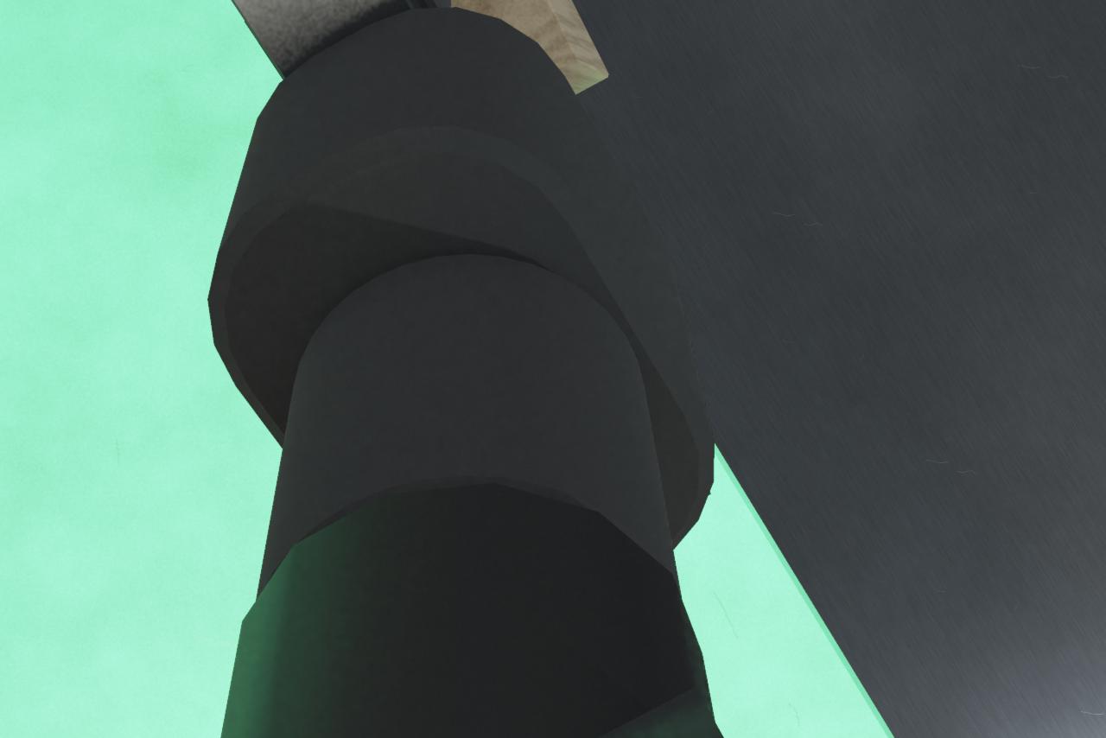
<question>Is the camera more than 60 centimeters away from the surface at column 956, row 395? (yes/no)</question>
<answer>yes</answer>
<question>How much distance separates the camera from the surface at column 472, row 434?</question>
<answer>18.1 centimeters</answer>
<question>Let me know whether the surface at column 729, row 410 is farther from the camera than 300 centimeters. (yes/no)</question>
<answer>no</answer>
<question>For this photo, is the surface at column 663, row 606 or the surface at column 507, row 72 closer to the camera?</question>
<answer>the surface at column 663, row 606</answer>
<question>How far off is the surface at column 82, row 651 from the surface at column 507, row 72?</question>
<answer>41.1 centimeters</answer>
